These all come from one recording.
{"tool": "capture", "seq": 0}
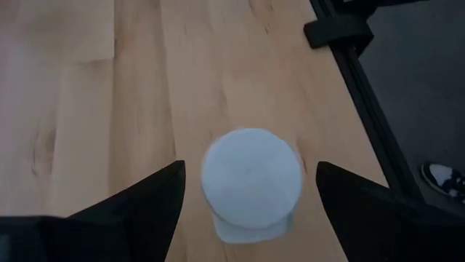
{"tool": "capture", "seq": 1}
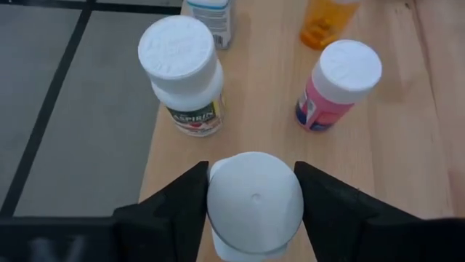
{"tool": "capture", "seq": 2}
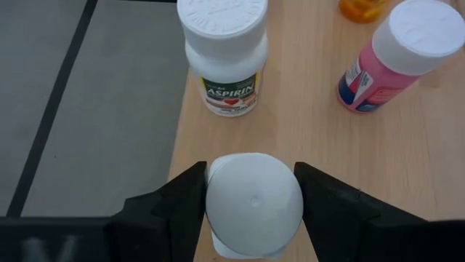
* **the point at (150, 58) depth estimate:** 1388 millimetres
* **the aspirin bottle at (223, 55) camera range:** 115 millimetres
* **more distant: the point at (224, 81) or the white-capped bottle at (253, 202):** the point at (224, 81)
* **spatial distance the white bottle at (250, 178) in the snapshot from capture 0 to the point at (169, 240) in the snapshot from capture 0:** 38 millimetres
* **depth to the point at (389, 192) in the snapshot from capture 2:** 168 millimetres
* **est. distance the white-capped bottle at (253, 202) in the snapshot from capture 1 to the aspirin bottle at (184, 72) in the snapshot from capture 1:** 78 millimetres
